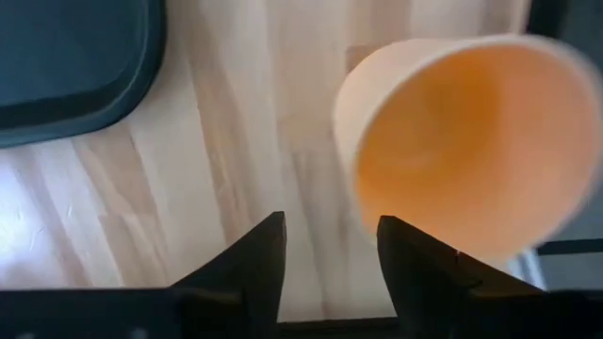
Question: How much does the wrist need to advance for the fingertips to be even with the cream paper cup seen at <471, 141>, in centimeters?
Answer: 9.6 centimeters

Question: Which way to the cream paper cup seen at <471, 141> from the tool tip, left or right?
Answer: Right

